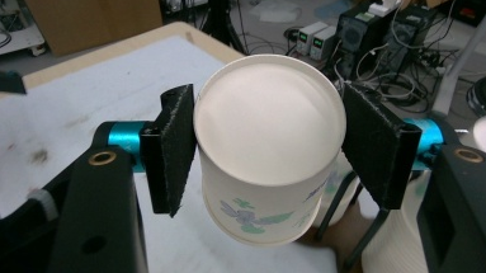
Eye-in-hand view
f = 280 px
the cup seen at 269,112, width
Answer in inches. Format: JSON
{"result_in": 2}
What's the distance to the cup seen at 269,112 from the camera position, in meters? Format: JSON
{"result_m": 0.10}
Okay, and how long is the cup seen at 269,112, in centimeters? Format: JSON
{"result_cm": 8}
